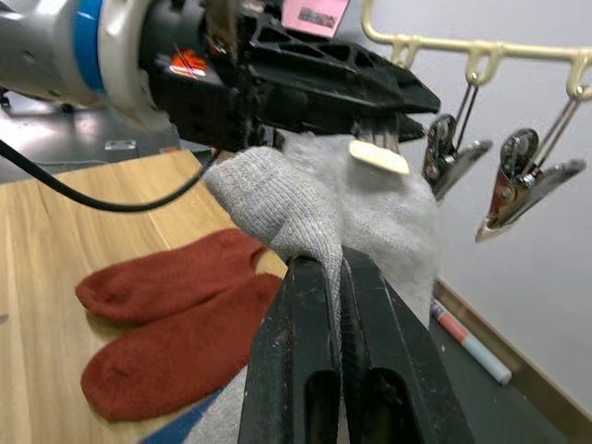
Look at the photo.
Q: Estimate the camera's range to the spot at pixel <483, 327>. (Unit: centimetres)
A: That's 103.7 centimetres.
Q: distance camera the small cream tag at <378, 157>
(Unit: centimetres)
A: Estimated at 12.4 centimetres.
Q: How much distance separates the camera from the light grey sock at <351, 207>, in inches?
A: 4.6 inches, roughly.
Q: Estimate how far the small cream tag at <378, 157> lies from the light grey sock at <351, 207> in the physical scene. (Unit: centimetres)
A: They're about 2.1 centimetres apart.
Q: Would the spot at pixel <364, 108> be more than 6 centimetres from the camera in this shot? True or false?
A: true
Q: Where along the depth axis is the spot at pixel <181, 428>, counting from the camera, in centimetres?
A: Somewhere near 23.8 centimetres.
